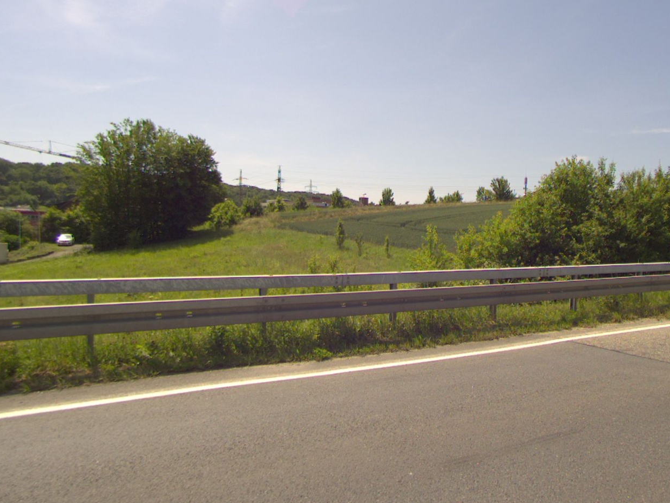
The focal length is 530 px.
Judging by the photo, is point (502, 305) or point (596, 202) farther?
point (596, 202)

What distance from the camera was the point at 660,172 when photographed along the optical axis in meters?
30.3

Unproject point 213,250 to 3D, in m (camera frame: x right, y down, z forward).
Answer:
(-13.14, -0.12, 58.66)

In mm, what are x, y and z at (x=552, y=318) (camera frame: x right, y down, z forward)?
(3793, 1124, 9130)

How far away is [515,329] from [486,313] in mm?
676

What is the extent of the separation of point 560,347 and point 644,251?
22707mm

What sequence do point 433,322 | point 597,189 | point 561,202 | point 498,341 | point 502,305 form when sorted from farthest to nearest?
point 561,202
point 597,189
point 502,305
point 433,322
point 498,341

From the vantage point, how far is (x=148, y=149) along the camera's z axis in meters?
75.9

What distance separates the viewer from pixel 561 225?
27298 millimetres

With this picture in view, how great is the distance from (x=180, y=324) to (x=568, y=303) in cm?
701

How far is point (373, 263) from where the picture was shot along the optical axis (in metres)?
43.5

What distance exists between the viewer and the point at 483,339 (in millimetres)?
7648

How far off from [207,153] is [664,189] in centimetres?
6195

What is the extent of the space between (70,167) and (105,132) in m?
6.14

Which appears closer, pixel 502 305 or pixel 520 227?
pixel 502 305

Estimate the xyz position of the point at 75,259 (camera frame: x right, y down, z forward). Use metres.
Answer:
(-27.39, 0.77, 57.92)

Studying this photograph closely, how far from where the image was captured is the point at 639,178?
2878cm

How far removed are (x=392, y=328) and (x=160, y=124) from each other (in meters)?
75.2

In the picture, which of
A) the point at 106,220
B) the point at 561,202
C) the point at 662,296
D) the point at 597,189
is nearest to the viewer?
the point at 662,296

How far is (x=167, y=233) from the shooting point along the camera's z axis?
7396 centimetres

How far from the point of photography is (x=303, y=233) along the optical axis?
207 ft

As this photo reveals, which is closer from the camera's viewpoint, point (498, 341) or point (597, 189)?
point (498, 341)

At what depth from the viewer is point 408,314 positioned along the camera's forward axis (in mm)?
7873
